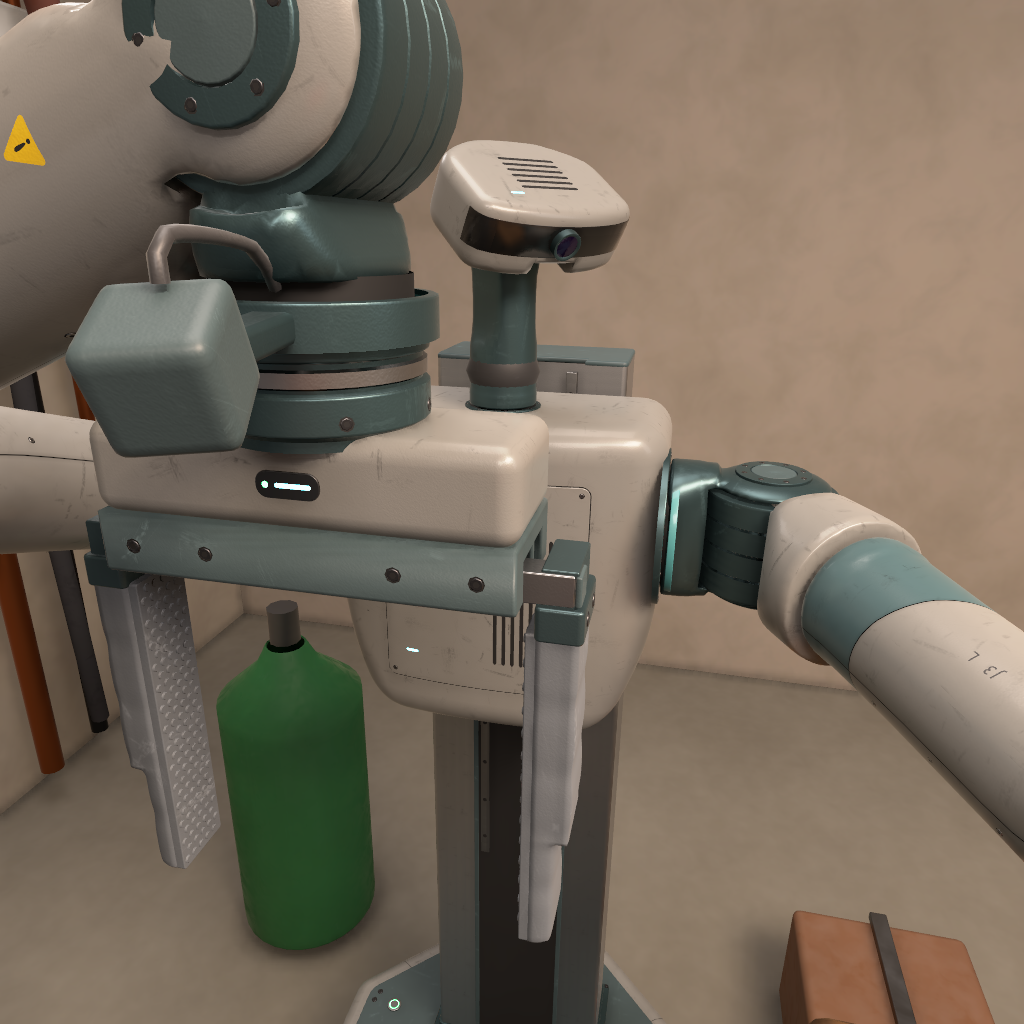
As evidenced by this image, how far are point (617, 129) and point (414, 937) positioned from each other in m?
2.106

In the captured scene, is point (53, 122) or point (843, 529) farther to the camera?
point (843, 529)

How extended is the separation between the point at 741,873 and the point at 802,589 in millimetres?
1530

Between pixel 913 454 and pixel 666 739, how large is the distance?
1115 millimetres

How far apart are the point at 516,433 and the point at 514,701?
534 millimetres

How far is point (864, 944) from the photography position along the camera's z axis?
1.368 m

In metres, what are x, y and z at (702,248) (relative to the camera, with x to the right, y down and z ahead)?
(0.547, -0.757, 2.180)

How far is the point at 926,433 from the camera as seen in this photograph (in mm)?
2211

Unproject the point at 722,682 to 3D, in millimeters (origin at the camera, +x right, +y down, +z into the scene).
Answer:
(711, 576, 2567)

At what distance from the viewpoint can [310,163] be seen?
0.568 ft

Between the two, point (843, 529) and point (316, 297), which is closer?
point (316, 297)

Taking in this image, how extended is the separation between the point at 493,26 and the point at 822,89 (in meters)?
0.907

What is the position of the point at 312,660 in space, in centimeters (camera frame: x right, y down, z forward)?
(-38.8, 28.9, 147.7)

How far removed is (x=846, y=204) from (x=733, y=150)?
340 mm

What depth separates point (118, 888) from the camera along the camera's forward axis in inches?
68.31

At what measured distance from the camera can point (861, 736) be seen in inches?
90.43

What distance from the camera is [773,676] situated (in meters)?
2.574

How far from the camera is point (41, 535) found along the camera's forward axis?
465mm

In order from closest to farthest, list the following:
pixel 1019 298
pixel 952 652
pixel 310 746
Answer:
pixel 952 652 < pixel 310 746 < pixel 1019 298

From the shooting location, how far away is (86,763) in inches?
84.24

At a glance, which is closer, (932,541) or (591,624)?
(591,624)

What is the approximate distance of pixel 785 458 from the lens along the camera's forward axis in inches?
91.52

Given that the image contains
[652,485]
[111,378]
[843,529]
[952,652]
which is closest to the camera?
[111,378]
